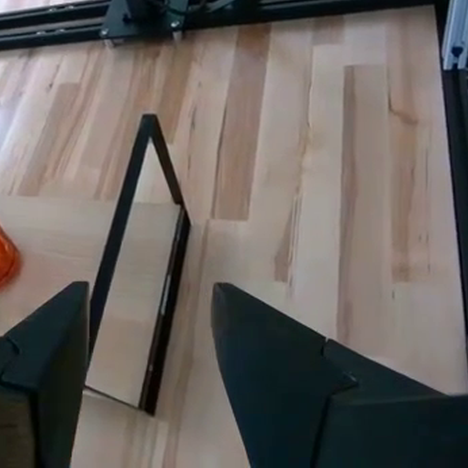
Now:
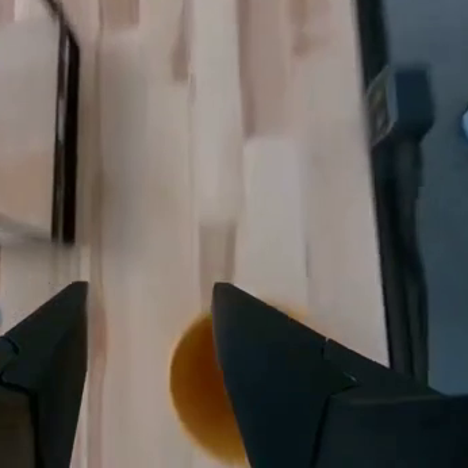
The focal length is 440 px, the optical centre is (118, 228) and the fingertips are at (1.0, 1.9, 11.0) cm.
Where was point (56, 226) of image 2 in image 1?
[141, 399]
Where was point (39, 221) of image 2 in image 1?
[128, 390]
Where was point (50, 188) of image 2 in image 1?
[144, 360]
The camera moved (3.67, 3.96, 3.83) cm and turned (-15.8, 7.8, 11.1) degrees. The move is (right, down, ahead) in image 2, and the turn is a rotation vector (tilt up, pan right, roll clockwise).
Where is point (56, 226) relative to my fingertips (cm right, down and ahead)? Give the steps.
Match in image 1: (141, 399)
Lens distortion: small
Corrected for the turn = (141, 399) rotated by (15.8, -7.8, -11.1) degrees = (101, 269)
Shift in x = 101 - 56 = 45 px
Pixels from centre = 101 - 118 = -17 px
Depth = (focal length * move right - pixels from centre * move ahead) / shift = (440 * 3.67 - (-17) * 3.83) / 45 = (1614.8 - (-65.11)) / 45 = 1679.91 / 45 = 37.3 cm
Right of the camera = (x - centre x) * depth / focal length = (56 - 118) * 37.3 / 440 = -5.3 cm
Down from the camera = (y - centre y) * depth / focal length = (226 - 228) * 37.3 / 440 = -0.2 cm
From the fingertips = (right, down, depth) - fingertips = (-5.3, -0.2, 37.3) - (1.0, 1.9, 11.0) = (-6.3, -2.1, 26.3) cm
Would the fingertips close on that exact spot? no
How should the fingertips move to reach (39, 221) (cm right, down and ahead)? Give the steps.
Match in image 1: (128, 390)
Lens distortion: small
Corrected for the turn = (128, 390) rotated by (15.8, -7.8, -11.1) degrees = (87, 264)
Shift in x = 87 - 39 = 48 px
Pixels from centre = 87 - 118 = -31 px
Depth = (focal length * move right - pixels from centre * move ahead) / shift = (440 * 3.67 - (-31) * 3.83) / 48 = (1614.8 - (-118.73)) / 48 = 1733.53 / 48 = 36.1 cm
Right of the camera = (x - centre x) * depth / focal length = (39 - 118) * 36.1 / 440 = -6.5 cm
Down from the camera = (y - centre y) * depth / focal length = (221 - 228) * 36.1 / 440 = -0.6 cm
From the fingertips = (right, down, depth) - fingertips = (-6.5, -0.6, 36.1) - (1.0, 1.9, 11.0) = (-7.5, -2.5, 25.1) cm
Would the fingertips close on that exact spot? no
